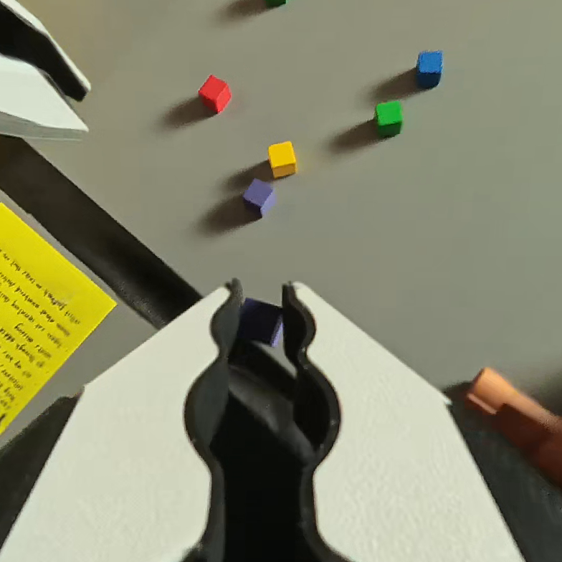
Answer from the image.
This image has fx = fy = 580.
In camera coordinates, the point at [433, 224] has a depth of 25 cm.
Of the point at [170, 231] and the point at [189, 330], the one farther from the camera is the point at [170, 231].
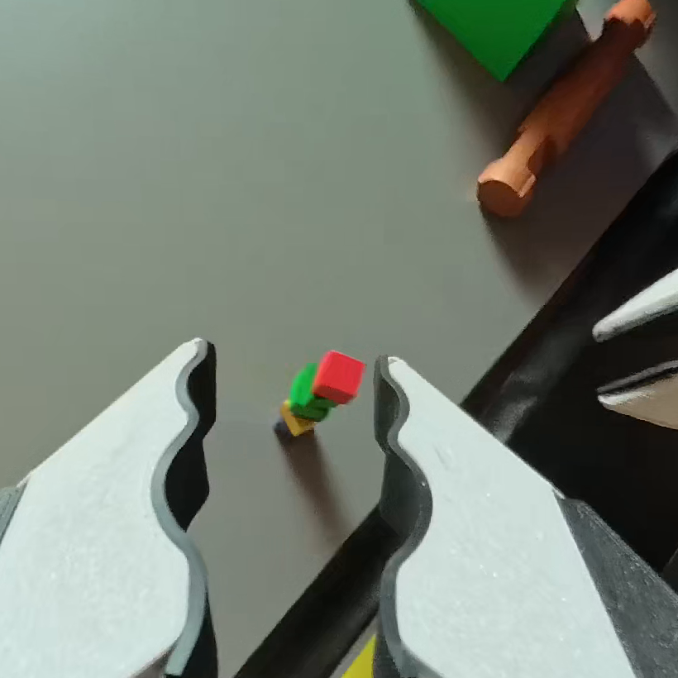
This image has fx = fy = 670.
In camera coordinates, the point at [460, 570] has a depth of 8 cm.
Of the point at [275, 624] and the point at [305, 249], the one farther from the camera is the point at [305, 249].
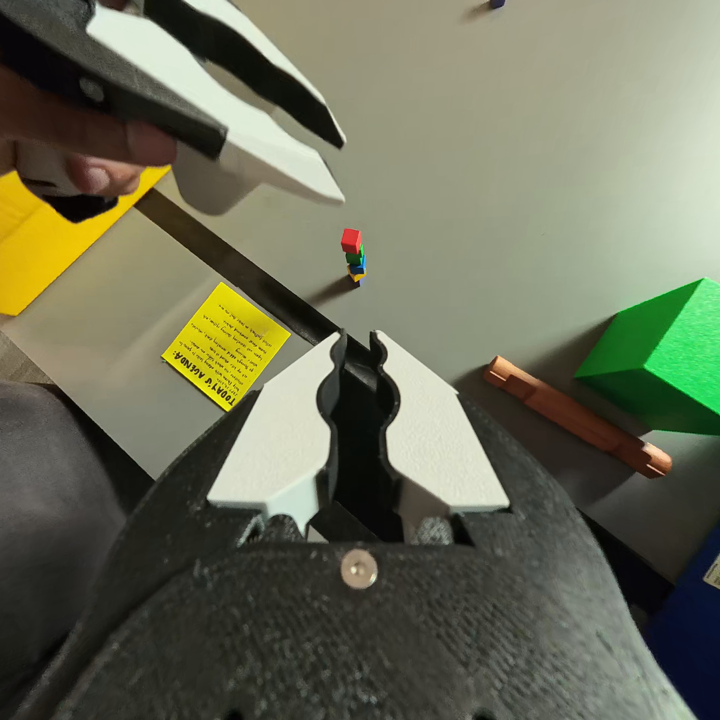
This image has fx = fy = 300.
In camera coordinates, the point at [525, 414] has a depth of 21 cm.
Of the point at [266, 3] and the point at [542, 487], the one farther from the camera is the point at [266, 3].
